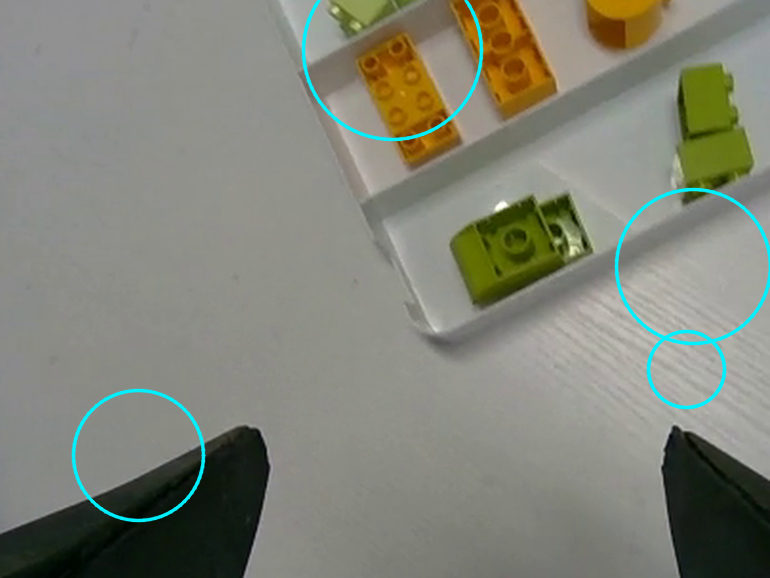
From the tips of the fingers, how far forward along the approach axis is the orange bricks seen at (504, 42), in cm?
29.1
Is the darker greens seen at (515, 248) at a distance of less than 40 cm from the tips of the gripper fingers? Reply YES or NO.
YES
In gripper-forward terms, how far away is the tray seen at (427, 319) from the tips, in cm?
18.5
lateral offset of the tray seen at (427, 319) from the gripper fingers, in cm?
left by 3.1
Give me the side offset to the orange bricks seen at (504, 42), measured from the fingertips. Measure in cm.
right by 0.8
